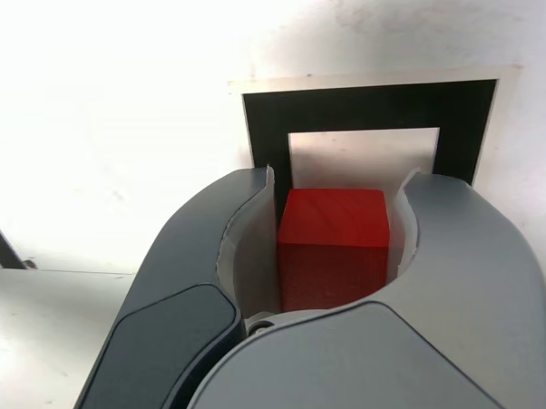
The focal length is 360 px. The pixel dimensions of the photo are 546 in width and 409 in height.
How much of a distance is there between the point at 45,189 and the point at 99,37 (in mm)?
96

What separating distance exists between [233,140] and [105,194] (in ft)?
0.267

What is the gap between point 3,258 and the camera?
23.5cm

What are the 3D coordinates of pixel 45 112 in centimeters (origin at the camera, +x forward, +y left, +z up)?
(16.6, 10.7, 4.3)

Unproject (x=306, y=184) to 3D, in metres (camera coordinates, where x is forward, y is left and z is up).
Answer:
(0.166, -0.016, 0.009)

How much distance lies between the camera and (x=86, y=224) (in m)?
0.204

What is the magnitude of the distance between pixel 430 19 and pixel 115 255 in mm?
202

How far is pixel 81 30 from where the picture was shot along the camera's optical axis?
141mm

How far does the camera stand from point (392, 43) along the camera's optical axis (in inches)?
4.97

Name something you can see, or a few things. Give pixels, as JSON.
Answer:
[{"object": "small solid red cube", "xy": [335, 245]}]

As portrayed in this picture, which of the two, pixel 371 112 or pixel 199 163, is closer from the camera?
pixel 371 112

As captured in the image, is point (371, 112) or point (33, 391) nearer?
point (371, 112)

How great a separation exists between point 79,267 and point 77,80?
12.7 cm

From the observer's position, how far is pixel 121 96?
0.508ft

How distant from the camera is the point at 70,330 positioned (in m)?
0.276

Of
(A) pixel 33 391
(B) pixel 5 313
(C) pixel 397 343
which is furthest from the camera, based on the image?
(A) pixel 33 391

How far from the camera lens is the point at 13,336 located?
296 mm

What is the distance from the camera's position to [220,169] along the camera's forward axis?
169 mm
